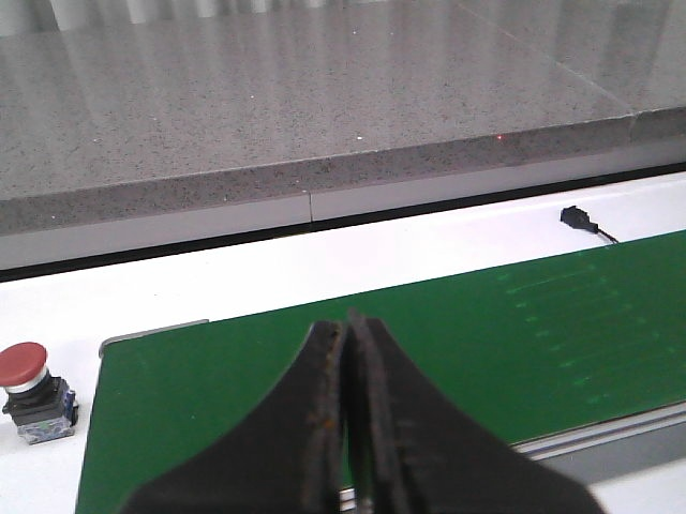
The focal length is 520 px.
Operator: So which is further, the spot at 62,152 or the spot at 343,329?
a: the spot at 62,152
b: the spot at 343,329
Robot: a
Operator: Tell me if the spot at 209,480 is farther away than the spot at 198,130.
a: No
b: Yes
Robot: a
Operator: Quick one: depth of the spot at 198,123?
a: 110 centimetres
b: 63 centimetres
Robot: b
Operator: Length of the straight line joining the spot at 272,126 and the spot at 343,329?
a: 28 centimetres
b: 53 centimetres
c: 189 centimetres
d: 100 centimetres
Robot: b
Operator: Length of the straight line joining the spot at 198,130 and the spot at 230,329?
a: 31 centimetres
b: 59 centimetres
Robot: a
Operator: depth from camera for the spot at 230,329
a: 20 centimetres
b: 39 centimetres
c: 28 centimetres
Robot: b
Operator: How far does the camera sit from the spot at 272,126?
a: 92 centimetres
b: 61 centimetres
Robot: b
Operator: The spot at 198,123 and the spot at 209,480: distance?
a: 242 centimetres
b: 122 centimetres
c: 61 centimetres
d: 481 centimetres
Robot: c
